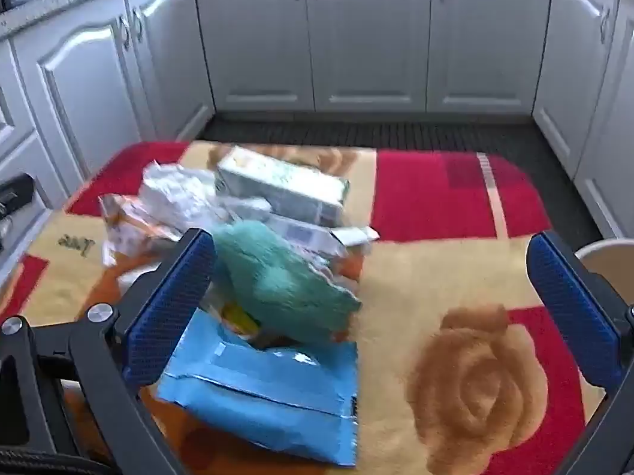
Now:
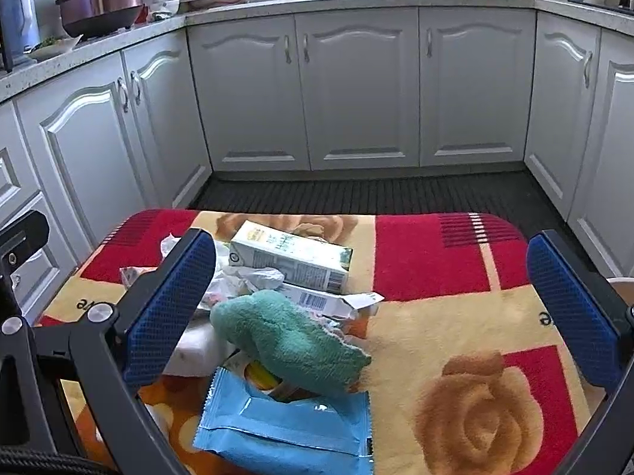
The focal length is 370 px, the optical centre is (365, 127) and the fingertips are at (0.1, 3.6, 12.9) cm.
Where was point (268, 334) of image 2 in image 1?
[247, 269]
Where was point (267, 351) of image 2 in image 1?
[244, 289]
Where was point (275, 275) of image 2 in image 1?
[263, 206]
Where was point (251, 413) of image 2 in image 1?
[224, 361]
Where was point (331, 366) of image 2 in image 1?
[314, 309]
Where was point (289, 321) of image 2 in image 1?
[271, 255]
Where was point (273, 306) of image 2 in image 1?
[255, 238]
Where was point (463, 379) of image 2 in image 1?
[463, 334]
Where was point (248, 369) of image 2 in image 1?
[226, 310]
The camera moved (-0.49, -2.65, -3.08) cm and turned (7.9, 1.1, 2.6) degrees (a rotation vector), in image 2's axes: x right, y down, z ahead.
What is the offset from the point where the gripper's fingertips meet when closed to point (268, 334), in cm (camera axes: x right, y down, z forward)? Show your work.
Same point in image 1: (247, 269)
Lens distortion: too large to triangulate
Depth ≈ 23.3 cm
Right of the camera ≈ -7.0 cm
Down from the camera ≈ 15.1 cm
From the fingertips = (right, down, depth) − fingertips = (-7.0, 15.1, 23.3) − (0.1, 3.6, 12.9) = (-7.1, 11.5, 10.4) cm
Between the fingers? no
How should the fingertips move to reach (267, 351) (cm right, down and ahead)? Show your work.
Same point in image 1: (244, 289)
Lens distortion: too large to triangulate
Depth ≈ 22.8 cm
Right of the camera ≈ -7.2 cm
Down from the camera ≈ 16.4 cm
From the fingertips = (right, down, depth) − fingertips = (-7.2, 16.4, 22.8) − (0.1, 3.6, 12.9) = (-7.3, 12.8, 9.9) cm
Between the fingers? no
